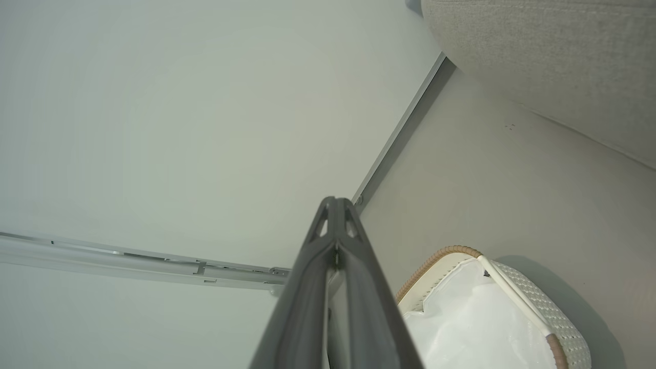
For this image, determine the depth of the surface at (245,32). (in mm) 538 millimeters
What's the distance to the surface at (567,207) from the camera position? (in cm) 38.8 centimeters
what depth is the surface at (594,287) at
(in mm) 334 millimeters
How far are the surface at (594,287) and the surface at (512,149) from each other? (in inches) 10.4 inches
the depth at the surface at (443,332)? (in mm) 461 millimeters
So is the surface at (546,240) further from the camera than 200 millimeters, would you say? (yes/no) yes
